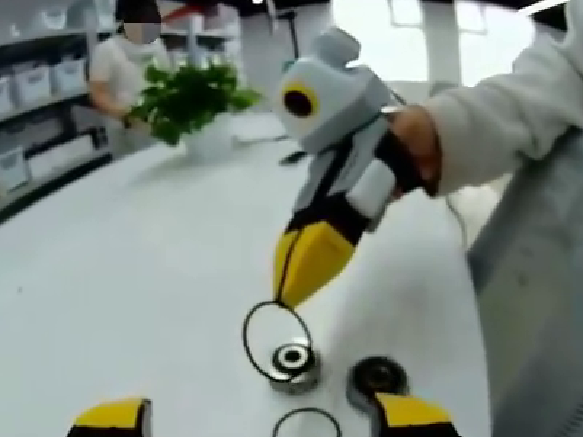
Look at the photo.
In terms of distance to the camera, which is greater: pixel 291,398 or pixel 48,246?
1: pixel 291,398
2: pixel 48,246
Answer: 2
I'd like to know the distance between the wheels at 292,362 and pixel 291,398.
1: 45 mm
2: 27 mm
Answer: 2
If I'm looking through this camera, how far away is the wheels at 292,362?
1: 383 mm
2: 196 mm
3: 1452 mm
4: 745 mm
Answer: 2
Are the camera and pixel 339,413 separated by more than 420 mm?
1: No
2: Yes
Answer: 1
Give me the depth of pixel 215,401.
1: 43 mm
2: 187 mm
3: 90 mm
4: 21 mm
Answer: 2
